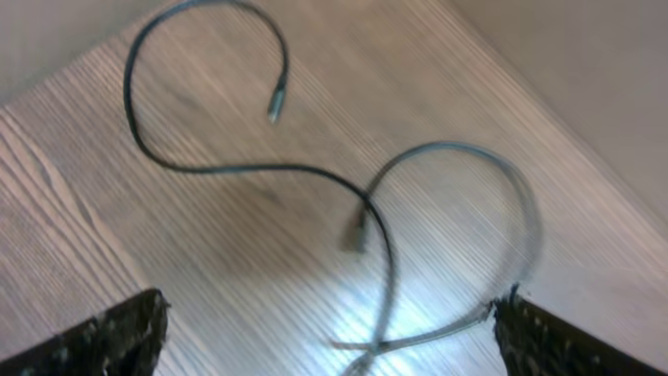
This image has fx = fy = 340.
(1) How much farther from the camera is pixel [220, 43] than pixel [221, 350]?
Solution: 42 mm
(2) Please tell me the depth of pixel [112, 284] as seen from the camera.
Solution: 273 mm
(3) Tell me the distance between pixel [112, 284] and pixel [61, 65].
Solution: 198 mm
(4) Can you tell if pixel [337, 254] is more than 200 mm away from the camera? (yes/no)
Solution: yes
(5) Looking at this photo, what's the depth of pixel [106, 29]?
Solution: 304 mm
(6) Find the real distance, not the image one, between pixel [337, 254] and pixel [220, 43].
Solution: 222 mm
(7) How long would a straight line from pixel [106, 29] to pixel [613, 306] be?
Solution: 532 mm
